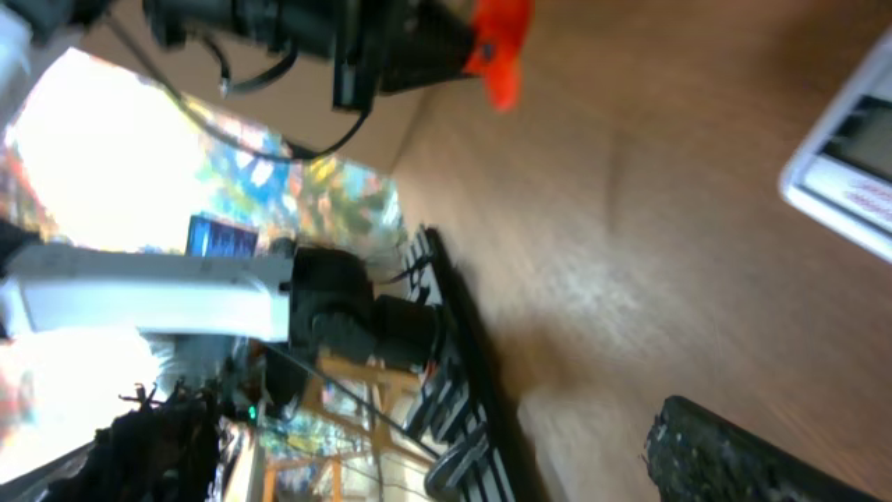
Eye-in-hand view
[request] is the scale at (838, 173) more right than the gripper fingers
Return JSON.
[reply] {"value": true}
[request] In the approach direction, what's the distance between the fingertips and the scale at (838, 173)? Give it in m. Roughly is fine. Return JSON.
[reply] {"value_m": 0.10}
